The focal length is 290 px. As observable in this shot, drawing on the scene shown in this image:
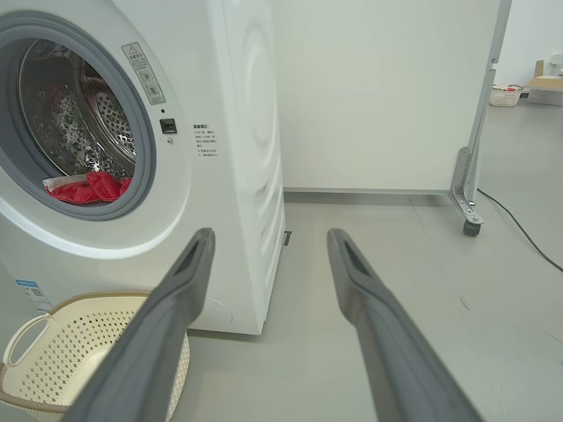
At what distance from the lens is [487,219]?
0.986m

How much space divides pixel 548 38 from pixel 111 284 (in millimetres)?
3696

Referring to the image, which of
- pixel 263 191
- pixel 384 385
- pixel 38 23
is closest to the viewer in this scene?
pixel 384 385

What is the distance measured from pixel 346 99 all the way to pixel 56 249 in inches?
33.77

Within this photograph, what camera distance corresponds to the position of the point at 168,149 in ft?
1.360

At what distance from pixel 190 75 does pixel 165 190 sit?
179mm

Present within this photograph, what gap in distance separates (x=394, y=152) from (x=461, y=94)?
230mm

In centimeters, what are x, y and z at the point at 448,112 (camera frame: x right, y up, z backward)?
(48.9, 29.2, -90.3)

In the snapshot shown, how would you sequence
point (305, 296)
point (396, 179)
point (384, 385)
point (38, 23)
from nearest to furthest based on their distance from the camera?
point (384, 385)
point (38, 23)
point (305, 296)
point (396, 179)

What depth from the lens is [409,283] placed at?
0.742 metres

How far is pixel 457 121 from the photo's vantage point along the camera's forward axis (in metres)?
0.912

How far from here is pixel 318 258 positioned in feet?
2.766

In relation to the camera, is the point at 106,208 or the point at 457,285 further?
the point at 457,285

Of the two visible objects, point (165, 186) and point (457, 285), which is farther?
point (457, 285)

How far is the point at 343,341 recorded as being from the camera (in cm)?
59.6

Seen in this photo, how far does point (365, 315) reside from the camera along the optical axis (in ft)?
0.261

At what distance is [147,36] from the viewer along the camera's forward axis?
341 mm

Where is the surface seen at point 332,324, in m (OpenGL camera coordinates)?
(0.111, -0.254, -0.635)

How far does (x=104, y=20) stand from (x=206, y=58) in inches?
5.46

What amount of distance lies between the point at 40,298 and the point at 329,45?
3.288ft

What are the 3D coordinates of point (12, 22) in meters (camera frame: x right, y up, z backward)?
(-0.358, 0.253, -0.352)

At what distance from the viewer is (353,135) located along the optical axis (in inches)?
38.12

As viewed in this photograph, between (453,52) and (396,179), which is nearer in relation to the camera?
(453,52)
